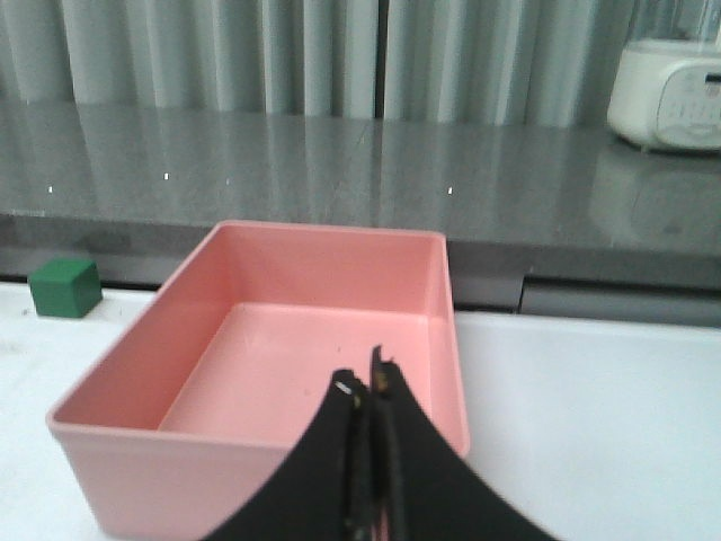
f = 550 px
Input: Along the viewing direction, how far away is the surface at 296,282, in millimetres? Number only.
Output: 611
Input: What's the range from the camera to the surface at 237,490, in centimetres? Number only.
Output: 32.8
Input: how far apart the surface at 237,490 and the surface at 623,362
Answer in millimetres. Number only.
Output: 410
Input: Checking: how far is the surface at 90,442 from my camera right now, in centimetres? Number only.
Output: 31.7
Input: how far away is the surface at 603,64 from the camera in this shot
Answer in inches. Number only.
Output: 43.7
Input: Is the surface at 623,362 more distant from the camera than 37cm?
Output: yep
